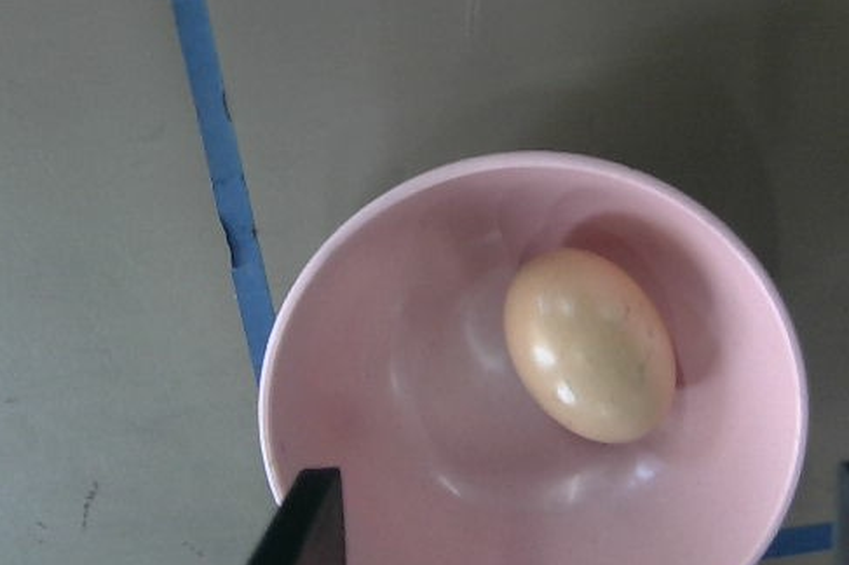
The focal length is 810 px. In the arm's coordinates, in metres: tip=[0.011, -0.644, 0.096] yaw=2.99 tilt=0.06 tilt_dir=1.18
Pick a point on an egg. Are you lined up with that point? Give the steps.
Egg: at (590, 346)
Going straight down, the gripper lands at: (570, 379)
Offset right in the picture: about 0.006 m
Offset up in the picture: about 0.009 m
Picture right, in the arm's axes = (cos(yaw), sin(yaw)) = (cos(2.99), sin(2.99)) = (-0.989, 0.151)
Picture up, in the arm's axes = (-sin(yaw), cos(yaw)) = (-0.151, -0.989)
Move = offset right * picture right + offset up * picture up = 0.006 * (-0.989, 0.151) + 0.009 * (-0.151, -0.989) = (-0.007, -0.008) m
Goal = tip + move = (0.011, -0.644) + (-0.007, -0.008) = (0.004, -0.652) m
Distance to move = sqrt((-0.007)^2 + (-0.008)^2) = 0.011 m
Lined up (within 0.02 m)? 0.011 < 0.02, so yes
